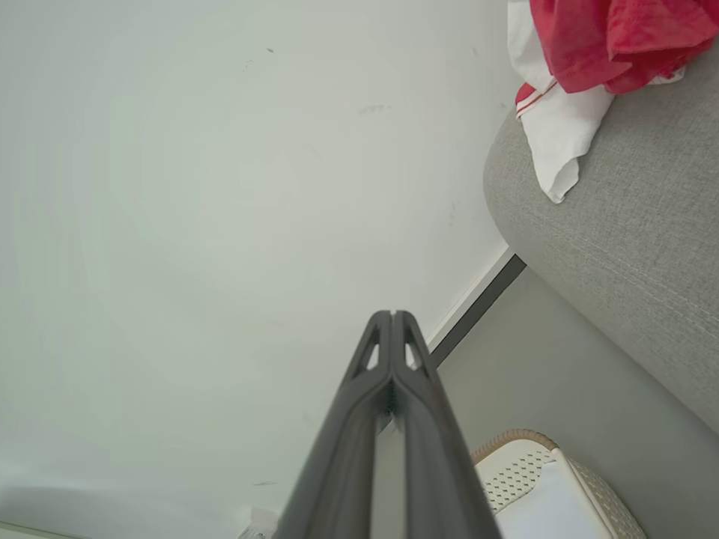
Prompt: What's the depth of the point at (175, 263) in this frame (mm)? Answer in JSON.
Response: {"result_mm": 680}

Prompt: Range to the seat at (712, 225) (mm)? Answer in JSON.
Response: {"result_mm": 158}

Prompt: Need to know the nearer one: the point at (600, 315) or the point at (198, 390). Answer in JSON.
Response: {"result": "point at (600, 315)"}

